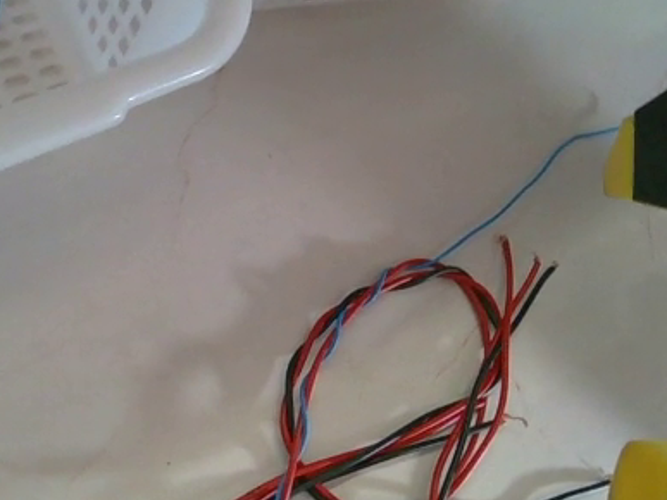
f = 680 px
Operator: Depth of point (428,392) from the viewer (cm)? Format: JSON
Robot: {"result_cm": 32.5}
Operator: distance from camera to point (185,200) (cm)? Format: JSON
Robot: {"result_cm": 30.4}
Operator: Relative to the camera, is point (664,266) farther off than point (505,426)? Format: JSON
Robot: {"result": true}
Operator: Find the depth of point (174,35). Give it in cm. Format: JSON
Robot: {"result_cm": 24.0}
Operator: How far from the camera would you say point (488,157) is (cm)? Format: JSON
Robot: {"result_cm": 37.7}
